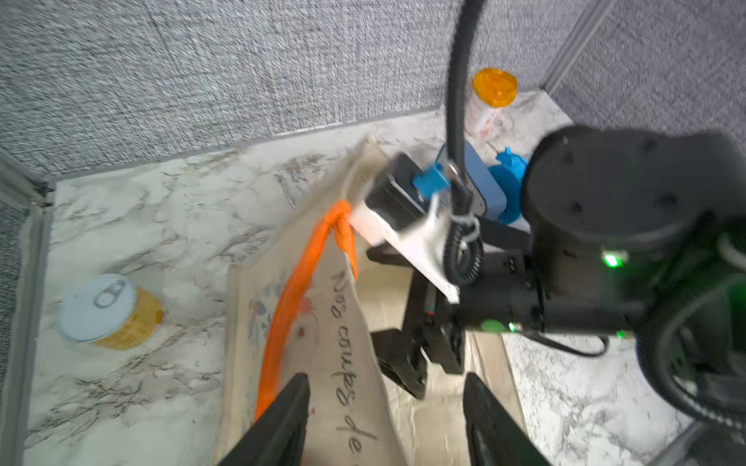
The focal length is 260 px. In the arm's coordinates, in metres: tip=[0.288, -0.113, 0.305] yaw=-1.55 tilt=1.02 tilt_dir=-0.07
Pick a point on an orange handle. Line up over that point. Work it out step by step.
Orange handle: pixel (335, 219)
Going straight down, the gripper lands at: (348, 401)
Gap right in the picture ≈ -0.024 m
Gap up in the picture ≈ 0.082 m
Picture right, in the arm's axes = (cos(yaw), sin(yaw)) = (cos(-1.55), sin(-1.55)) = (0.021, -1.000)
Picture up, in the arm's axes = (-sin(yaw), cos(yaw)) = (1.000, 0.021)
Move = gap right * picture right + gap up * picture up = -0.024 * (0.021, -1.000) + 0.082 * (1.000, 0.021) = (0.081, 0.026) m
New position = tip + move = (0.288, -0.113) + (0.081, 0.026) = (0.369, -0.087) m
Distance to move = sqrt(0.081^2 + 0.026^2) = 0.085 m
Lined up before the move (within 0.02 m)? 0.085 >= 0.02, so no
